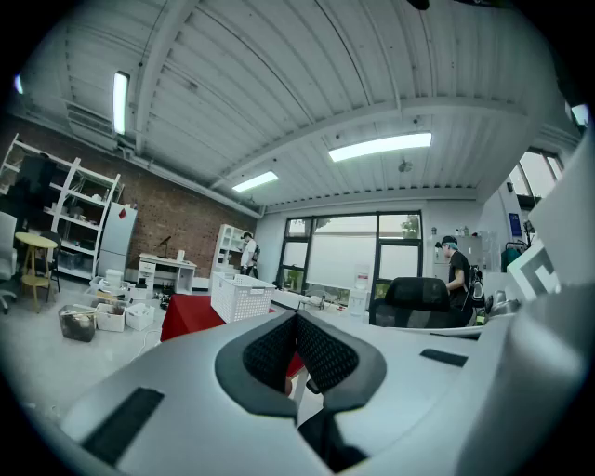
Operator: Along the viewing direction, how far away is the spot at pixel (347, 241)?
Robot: Around 3.31 metres.
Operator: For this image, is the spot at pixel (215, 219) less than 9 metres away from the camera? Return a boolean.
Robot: True
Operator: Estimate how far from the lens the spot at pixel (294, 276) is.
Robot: 3.98 metres or so.
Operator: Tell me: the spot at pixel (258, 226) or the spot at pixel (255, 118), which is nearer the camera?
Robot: The spot at pixel (255, 118) is in front.
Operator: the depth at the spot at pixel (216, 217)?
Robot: The spot at pixel (216, 217) sits about 3.76 metres away.
